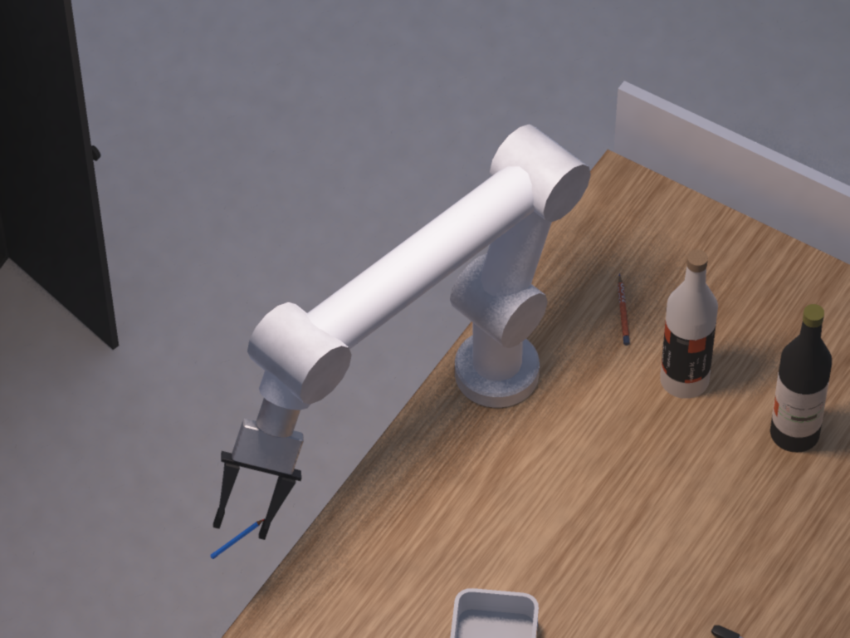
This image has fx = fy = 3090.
Question: The surface at column 361, row 139 farther than the bottle near column 802, row 386 by? Use metres.
Answer: 1.33

Question: From this vantage point, how far off is the pen near column 623, row 311? Use metres.
Answer: 4.83

Question: If I'm looking through this camera, how far away is the pencil near column 236, row 539? Use metres.
Answer: 4.43

Question: Along the viewing direction, how far away is the surface at column 509, row 360? Use metres.
Answer: 4.68

Question: what depth is the surface at column 278, row 350 at
Use metres.
Answer: 4.28

Question: Please report the distance between the lens and the surface at column 351, row 403. Use metres.
Answer: 5.50

Question: Which one is deeper in the image, the surface at column 514, row 259 or the surface at column 331, row 209?
Answer: surface at column 331, row 209

